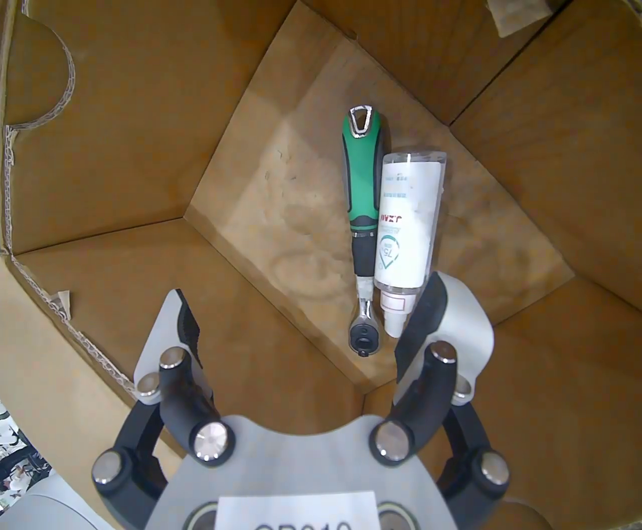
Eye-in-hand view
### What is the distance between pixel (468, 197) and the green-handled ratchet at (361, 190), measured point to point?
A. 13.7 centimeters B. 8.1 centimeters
B

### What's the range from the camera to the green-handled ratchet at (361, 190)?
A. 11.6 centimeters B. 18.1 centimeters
B

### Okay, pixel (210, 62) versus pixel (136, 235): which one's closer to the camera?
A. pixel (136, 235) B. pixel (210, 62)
B

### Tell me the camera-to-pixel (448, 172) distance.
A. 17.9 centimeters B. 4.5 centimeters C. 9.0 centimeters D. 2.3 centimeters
A

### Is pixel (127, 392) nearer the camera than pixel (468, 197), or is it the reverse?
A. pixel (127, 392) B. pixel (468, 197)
A

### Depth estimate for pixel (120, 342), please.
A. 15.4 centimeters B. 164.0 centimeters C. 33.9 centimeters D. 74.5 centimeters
A

